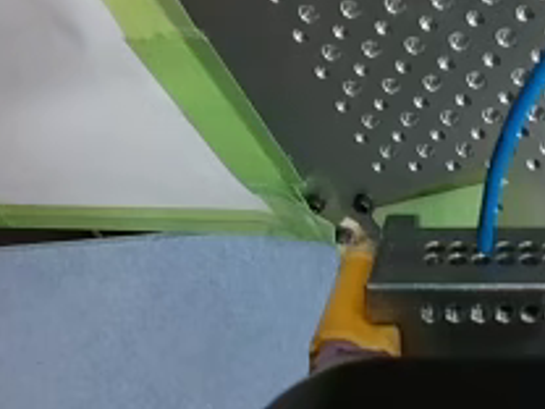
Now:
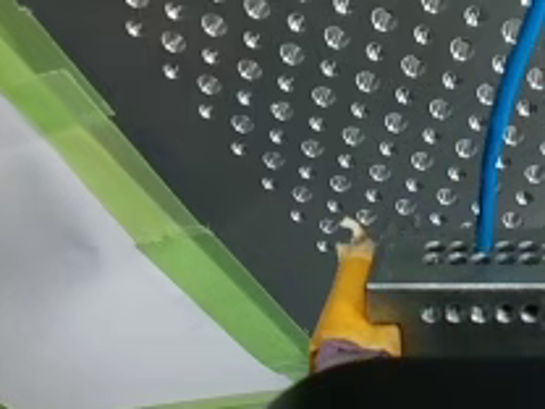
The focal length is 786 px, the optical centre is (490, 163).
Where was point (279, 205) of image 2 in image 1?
[282, 21]
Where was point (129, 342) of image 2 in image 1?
[104, 138]
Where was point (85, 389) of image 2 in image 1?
[52, 179]
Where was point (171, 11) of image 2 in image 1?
out of view
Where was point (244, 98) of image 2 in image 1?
out of view
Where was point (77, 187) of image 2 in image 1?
out of view
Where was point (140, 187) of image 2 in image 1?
out of view
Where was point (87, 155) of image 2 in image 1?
out of view
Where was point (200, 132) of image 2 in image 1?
out of view
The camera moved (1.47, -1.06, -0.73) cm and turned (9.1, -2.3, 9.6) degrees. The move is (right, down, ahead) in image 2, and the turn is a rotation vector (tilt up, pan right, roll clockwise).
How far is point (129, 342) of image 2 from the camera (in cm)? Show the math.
In image 1: (104, 138)
Lens distortion: small
Without the rotation = (104, 138) rotated by (-9.1, 2.3, -9.6) degrees = (149, 324)
Shift in x = 149 - 129 = 20 px
Pixels from centre = 149 - 490 = -341 px
Depth = (focal length · move right - pixels from centre · move ahead) / shift = (786 · 1.47 - (-341) · (-0.73)) / 20 = (1155.42 - 248.93) / 20 = 906.49 / 20 = 45.3 cm
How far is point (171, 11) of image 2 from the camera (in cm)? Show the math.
In image 1: out of view, so can't triangulate
Depth by eye ≈ 28.3 cm
